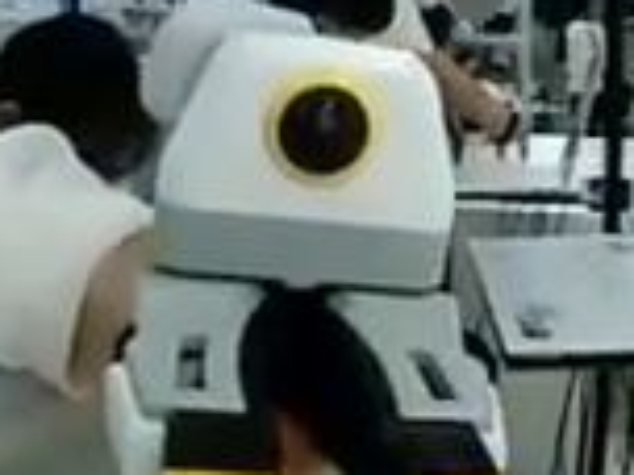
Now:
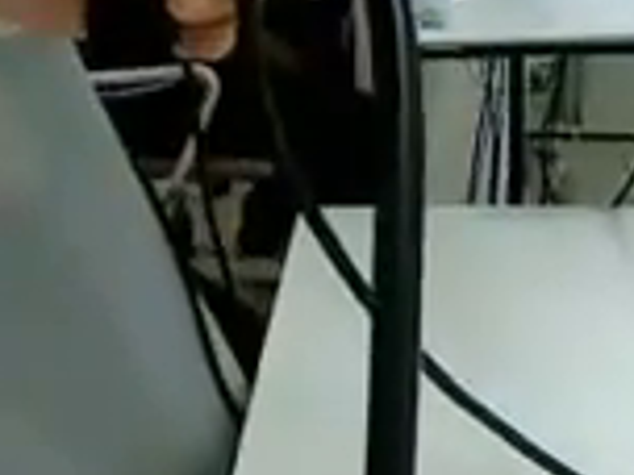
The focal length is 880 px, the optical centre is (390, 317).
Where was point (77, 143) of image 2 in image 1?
hidden
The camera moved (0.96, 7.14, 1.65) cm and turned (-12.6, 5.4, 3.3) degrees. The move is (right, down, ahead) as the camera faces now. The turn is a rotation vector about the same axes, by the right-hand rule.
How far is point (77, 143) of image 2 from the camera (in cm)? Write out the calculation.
In image 1: hidden, so can't triangulate
Depth by eye ≈ 37.9 cm
